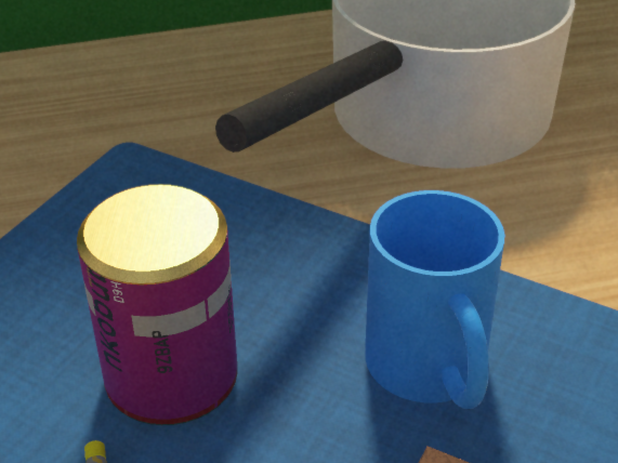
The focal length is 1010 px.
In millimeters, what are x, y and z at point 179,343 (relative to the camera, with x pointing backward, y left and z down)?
(-497, 64, 55)

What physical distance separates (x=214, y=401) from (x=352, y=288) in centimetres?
12.5

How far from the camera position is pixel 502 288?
2.030 ft

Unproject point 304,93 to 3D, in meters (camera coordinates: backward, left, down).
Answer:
(-0.585, 0.002, -0.080)

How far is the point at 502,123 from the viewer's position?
27.50 inches

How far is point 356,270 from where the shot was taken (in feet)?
2.071

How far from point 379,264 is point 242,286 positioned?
13.6 cm

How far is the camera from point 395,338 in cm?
52.8

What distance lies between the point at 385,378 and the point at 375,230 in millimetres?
87

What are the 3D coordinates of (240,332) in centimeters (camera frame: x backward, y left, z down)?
(-59.1, 4.0, 5.9)

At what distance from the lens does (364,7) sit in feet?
2.582

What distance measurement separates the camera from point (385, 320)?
0.526m

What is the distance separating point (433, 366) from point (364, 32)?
25.2 cm

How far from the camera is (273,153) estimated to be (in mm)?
732

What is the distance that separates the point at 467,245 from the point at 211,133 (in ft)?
0.877

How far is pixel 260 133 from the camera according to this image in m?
0.554

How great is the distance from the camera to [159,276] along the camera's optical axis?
469mm

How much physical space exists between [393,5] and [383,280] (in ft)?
1.179
